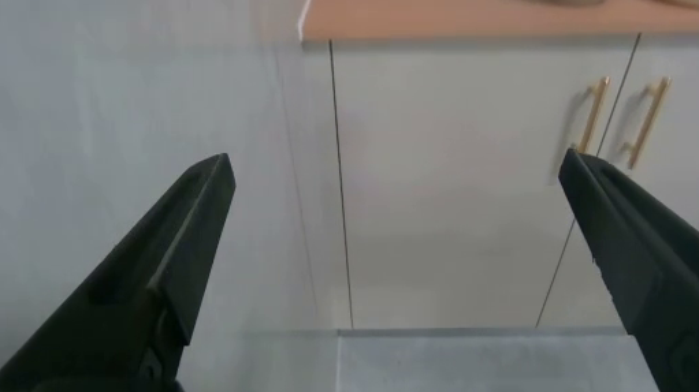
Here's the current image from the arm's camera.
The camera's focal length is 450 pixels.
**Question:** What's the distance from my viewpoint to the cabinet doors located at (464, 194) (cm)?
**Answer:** 70.0 cm

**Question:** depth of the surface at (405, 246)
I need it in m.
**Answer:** 0.781 m

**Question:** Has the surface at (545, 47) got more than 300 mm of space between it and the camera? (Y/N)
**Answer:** Y

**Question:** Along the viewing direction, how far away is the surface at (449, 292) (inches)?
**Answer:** 34.3 in

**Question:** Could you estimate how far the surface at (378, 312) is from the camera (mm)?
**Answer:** 922 mm

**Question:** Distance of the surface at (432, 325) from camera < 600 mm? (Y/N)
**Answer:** N

